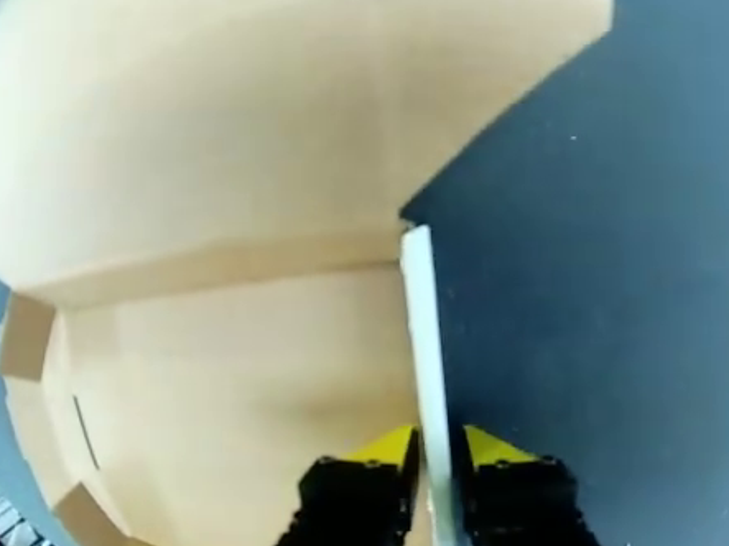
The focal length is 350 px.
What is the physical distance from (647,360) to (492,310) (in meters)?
0.067

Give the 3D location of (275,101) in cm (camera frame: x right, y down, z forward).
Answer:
(-3.6, -6.4, 11.6)

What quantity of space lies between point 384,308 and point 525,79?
97 millimetres

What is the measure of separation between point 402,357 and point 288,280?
0.044 meters

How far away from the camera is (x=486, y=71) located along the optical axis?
104 millimetres

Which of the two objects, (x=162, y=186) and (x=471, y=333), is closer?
(x=471, y=333)

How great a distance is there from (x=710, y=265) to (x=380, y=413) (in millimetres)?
146

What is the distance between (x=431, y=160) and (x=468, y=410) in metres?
0.083

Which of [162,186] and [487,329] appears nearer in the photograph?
[487,329]

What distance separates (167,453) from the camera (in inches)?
4.74

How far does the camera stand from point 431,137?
0.107 m

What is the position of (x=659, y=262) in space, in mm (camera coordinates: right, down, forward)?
(107, -6, 93)

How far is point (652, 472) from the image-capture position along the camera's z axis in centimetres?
9.0

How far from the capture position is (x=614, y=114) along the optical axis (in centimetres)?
9.7

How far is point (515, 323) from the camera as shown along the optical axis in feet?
0.331

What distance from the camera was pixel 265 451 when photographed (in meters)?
0.112

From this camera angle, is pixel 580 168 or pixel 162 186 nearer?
pixel 580 168

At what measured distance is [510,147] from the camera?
0.103 m

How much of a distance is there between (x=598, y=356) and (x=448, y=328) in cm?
5.5

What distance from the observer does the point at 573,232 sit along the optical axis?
99 mm

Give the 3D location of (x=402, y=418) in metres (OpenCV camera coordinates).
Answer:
(0.011, 0.048, 0.106)
